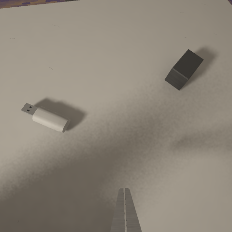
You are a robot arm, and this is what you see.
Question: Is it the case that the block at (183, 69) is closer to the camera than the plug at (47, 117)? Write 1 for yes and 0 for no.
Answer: 0

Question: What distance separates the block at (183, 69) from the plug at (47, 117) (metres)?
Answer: Around 0.141 meters.

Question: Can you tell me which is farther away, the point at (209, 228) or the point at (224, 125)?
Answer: The point at (224, 125).

